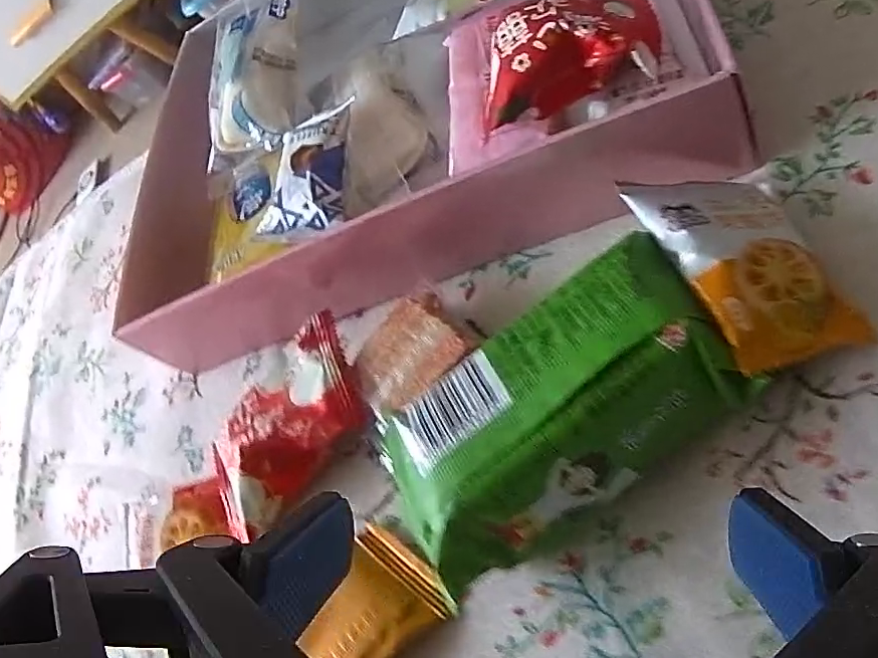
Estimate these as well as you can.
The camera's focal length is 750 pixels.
Q1. Measure the width of the green pack from the image.
A1. 5.3 centimetres.

Q2. What is the maximum extent of the green pack?
A2. 9.4 centimetres.

Q3. Where along the depth axis is the orange cracker packet seen at (733, 243), counting from the camera?
A3. 19.1 centimetres.

